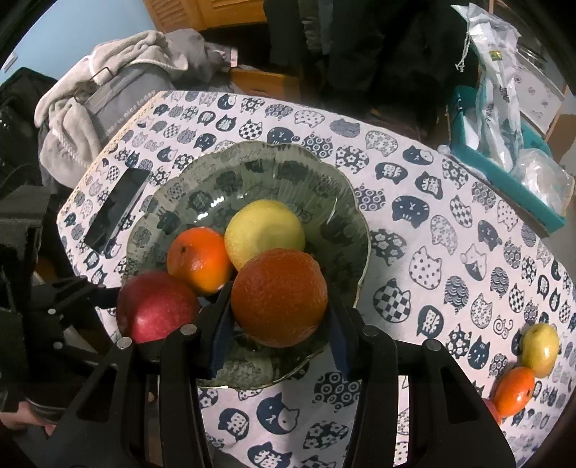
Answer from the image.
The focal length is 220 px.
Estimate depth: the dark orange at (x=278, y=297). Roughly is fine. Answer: approximately 9 cm
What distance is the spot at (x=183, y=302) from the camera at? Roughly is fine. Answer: approximately 14 cm
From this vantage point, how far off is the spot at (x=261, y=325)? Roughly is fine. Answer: approximately 9 cm
